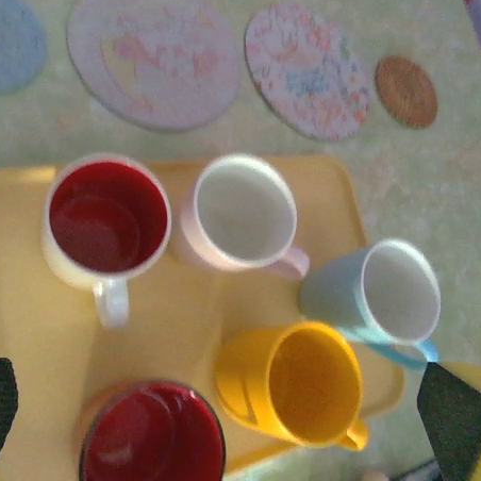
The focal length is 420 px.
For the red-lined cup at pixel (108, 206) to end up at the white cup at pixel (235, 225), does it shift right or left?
right
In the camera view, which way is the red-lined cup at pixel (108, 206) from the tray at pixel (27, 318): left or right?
right
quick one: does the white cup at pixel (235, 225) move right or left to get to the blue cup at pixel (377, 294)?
right
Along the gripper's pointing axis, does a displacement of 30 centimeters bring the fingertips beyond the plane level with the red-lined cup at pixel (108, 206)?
Yes
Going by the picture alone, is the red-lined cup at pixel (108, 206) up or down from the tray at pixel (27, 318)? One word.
up
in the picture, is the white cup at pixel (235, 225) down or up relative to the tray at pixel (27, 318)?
up
